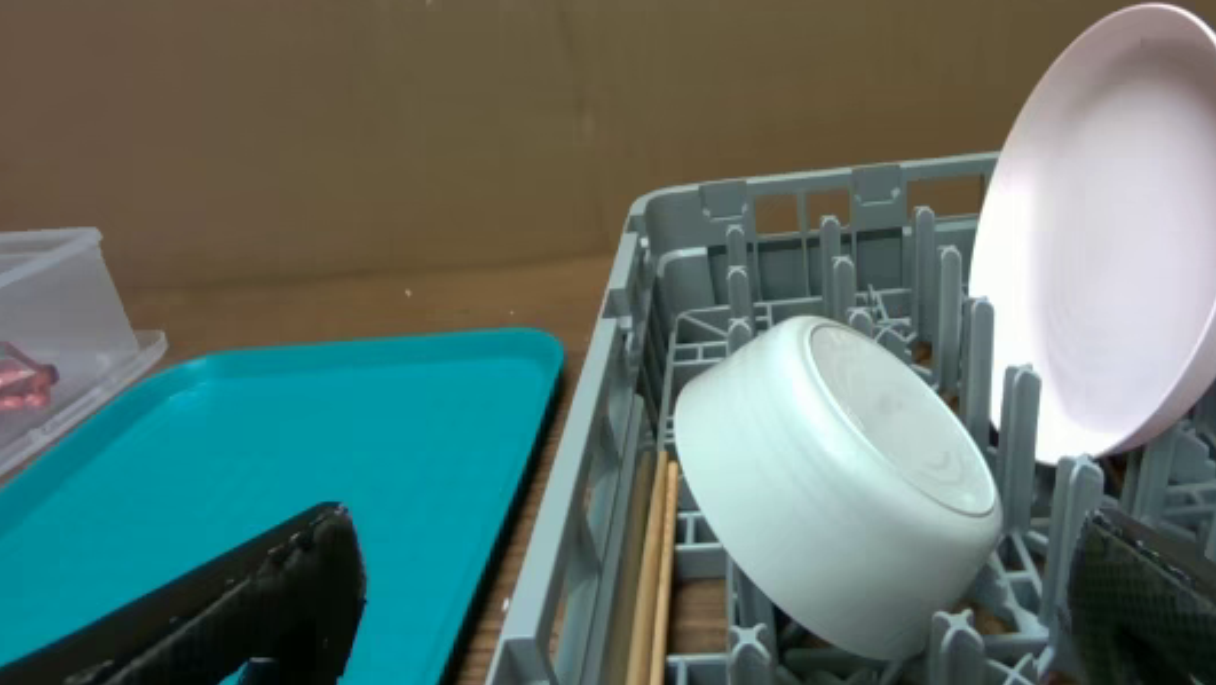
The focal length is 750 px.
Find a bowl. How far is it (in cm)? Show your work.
Position in the image: (839, 479)
Opposite edges: (719, 362), (955, 598)
Size in pixels = sqrt((955 - 719)^2 + (598 - 362)^2) = 334 px
Physical size: about 10.1 cm
Distance from the camera = focal length * physical size / size in pixels = 750 * 10.1 / 334 = 22.7 cm
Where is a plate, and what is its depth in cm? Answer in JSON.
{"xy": [1132, 221], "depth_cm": 30.1}
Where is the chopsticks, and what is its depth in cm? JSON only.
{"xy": [653, 576], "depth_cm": 29.2}
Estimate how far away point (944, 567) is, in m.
0.212
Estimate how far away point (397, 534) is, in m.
0.365
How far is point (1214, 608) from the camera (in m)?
0.068
